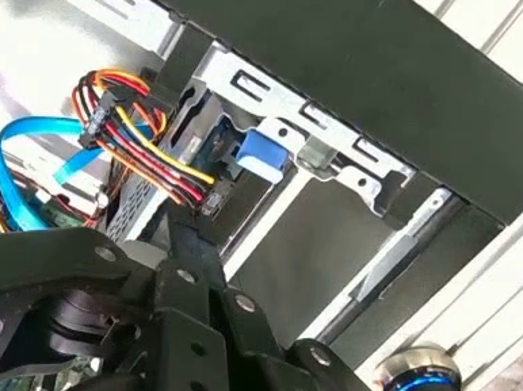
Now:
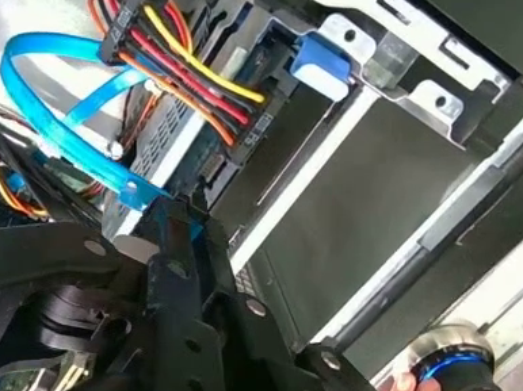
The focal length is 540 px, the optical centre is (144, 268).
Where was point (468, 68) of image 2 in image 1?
[377, 161]
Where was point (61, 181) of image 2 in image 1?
[57, 219]
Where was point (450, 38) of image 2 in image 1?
[361, 139]
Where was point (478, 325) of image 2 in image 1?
[447, 347]
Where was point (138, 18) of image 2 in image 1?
[111, 115]
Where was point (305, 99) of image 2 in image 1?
[249, 180]
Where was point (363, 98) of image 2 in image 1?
[299, 177]
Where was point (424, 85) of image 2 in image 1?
[348, 170]
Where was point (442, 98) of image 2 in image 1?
[363, 179]
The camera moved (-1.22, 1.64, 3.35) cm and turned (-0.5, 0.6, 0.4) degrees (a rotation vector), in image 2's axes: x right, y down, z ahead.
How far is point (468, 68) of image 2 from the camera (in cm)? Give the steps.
Match in image 1: (377, 161)
Lens distortion: small
With the camera's turn undone = (377, 161) rotated by (0.5, -0.6, -0.4) degrees = (370, 155)
Shift in x = 370 - 468 = -98 px
Pixels from centre = 370 - 144 = 226 px
Depth = (focal length · move right - pixels from centre · move ahead) / shift = (540 · (-1.22) - 226 · 3.35) / (-98) = (-658.8 - 757.1) / (-98) = -1415.9 / (-98) = 14.4 cm
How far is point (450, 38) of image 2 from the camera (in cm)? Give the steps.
Match in image 1: (361, 139)
Lens distortion: small
With the camera's turn undone = (361, 139) rotated by (0.5, -0.6, -0.4) degrees = (354, 133)
Shift in x = 354 - 450 = -96 px
Pixels from centre = 354 - 144 = 210 px
Depth = (focal length · move right - pixels from centre · move ahead) / shift = (540 · (-1.22) - 210 · 3.35) / (-96) = (-658.8 - 703.5) / (-96) = -1362.3 / (-96) = 14.2 cm
